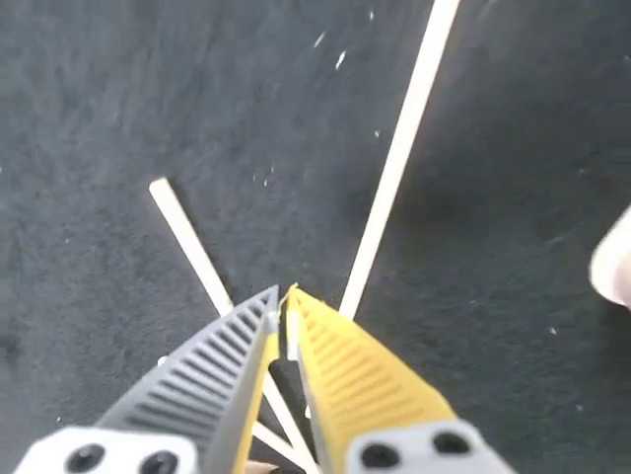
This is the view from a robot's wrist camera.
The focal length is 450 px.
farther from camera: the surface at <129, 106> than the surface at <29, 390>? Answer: No.
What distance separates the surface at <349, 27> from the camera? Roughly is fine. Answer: 12 centimetres.
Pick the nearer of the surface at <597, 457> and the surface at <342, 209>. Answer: The surface at <342, 209>.
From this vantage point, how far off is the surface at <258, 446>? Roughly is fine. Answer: 21 centimetres.
